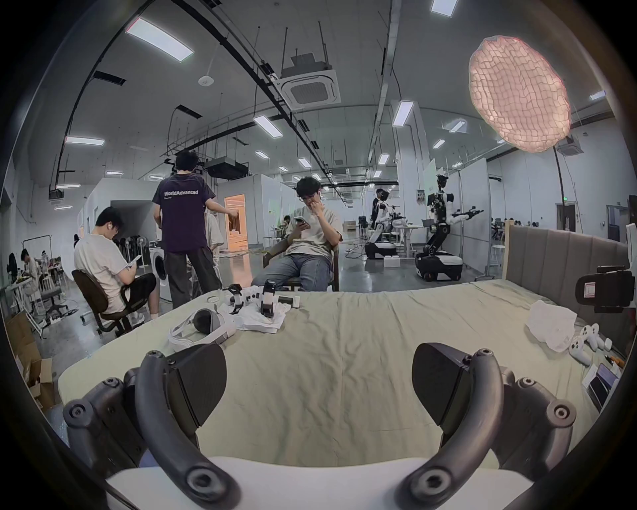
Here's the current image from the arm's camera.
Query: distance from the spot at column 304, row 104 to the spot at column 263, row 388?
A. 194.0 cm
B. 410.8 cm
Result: B. 410.8 cm
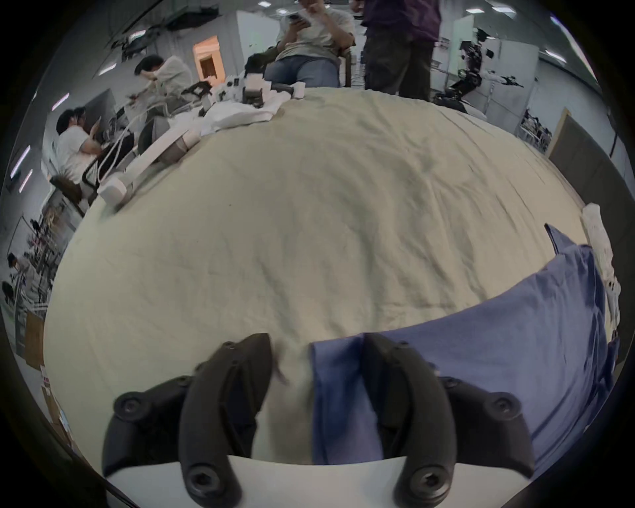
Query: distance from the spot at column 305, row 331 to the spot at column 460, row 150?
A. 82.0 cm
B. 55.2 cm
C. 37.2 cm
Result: C. 37.2 cm
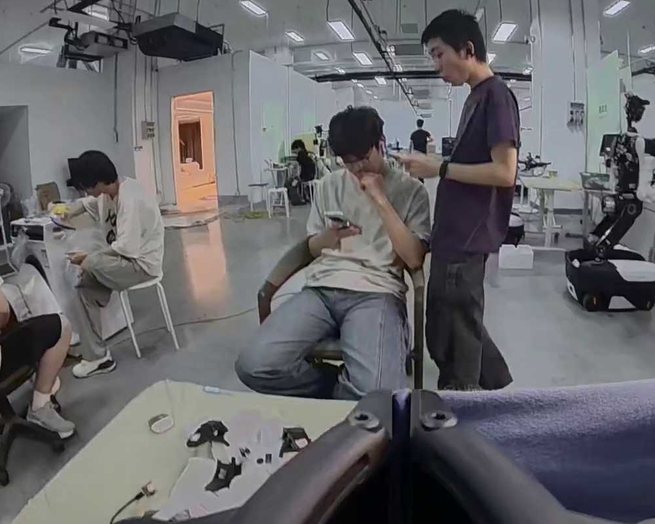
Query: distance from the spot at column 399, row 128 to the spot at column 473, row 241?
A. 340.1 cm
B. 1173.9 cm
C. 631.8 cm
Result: C. 631.8 cm
